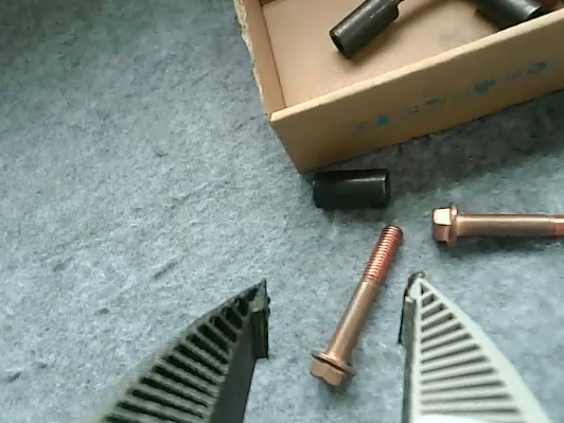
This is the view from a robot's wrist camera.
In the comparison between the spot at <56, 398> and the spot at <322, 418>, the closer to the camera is the spot at <322, 418>.
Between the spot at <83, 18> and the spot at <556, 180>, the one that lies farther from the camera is the spot at <83, 18>.
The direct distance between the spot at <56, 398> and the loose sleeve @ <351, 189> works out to 0.180 metres.
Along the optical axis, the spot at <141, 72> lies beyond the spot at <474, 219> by 0.109 metres.
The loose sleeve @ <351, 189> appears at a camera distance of 0.220 metres.
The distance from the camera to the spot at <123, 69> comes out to 0.318 metres.
